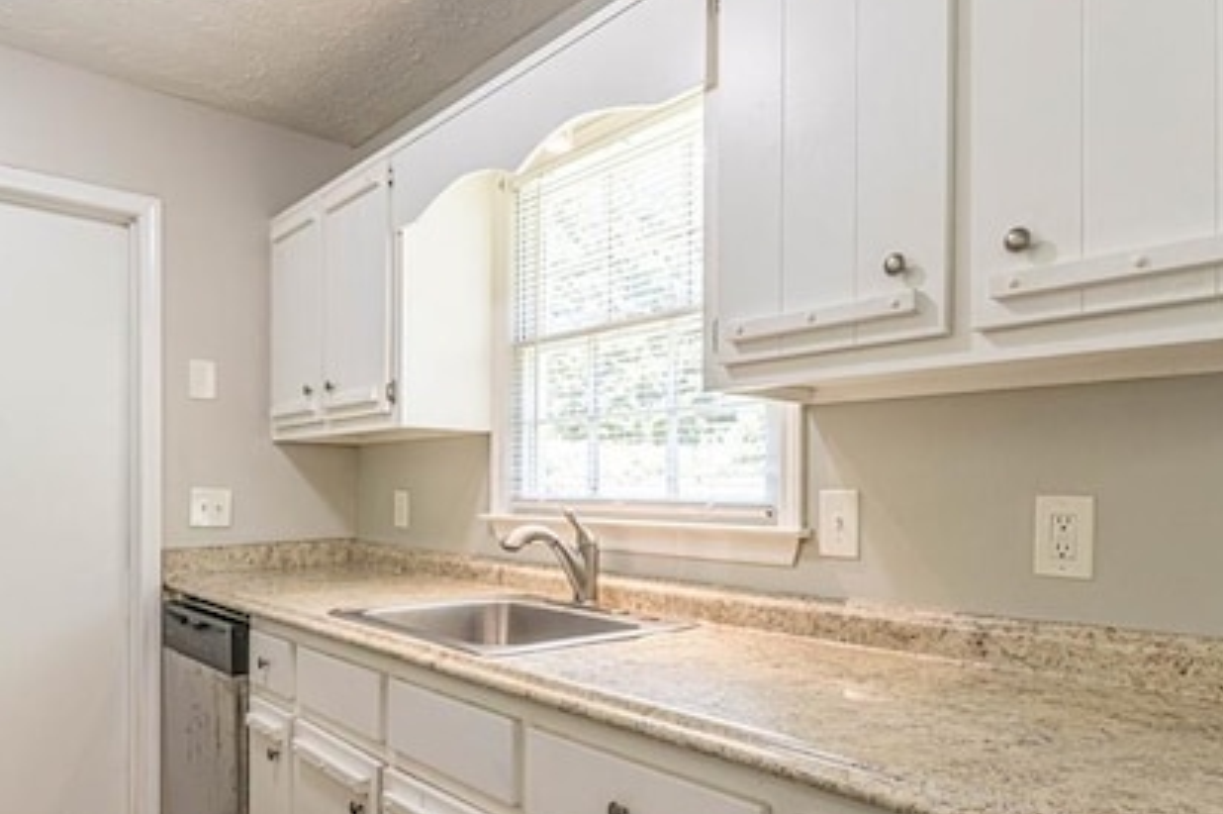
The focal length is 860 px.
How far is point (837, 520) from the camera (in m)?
1.631
